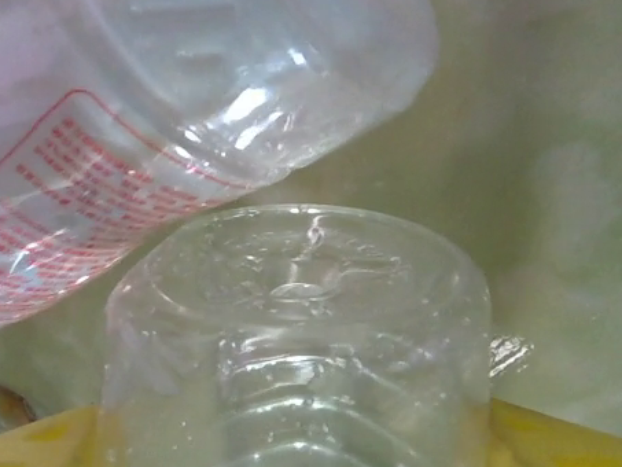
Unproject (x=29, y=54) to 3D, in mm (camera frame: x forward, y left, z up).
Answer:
(70, 38, 25)

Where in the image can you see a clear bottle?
(294, 356)

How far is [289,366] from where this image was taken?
0.268ft

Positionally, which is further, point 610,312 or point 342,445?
point 610,312

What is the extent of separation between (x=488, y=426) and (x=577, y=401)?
49 millimetres

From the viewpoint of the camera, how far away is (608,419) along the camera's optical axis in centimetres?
11.8

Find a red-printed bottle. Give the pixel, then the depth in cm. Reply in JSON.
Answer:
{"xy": [110, 122], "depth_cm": 6.8}

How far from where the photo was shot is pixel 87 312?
0.15 metres

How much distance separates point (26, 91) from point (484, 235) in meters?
0.09

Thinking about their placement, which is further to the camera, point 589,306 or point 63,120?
point 589,306

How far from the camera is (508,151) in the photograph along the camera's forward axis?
10.7cm

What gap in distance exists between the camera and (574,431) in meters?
0.08

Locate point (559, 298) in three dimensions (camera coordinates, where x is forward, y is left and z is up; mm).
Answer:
(113, -51, -13)

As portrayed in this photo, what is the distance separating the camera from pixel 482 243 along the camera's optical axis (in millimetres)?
114

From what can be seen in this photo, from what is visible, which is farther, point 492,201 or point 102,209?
point 492,201

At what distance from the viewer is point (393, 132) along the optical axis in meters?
0.11

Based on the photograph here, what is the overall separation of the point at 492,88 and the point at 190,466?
0.280 feet

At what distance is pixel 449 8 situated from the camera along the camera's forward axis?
0.10 m

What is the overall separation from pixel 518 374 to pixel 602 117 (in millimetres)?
56
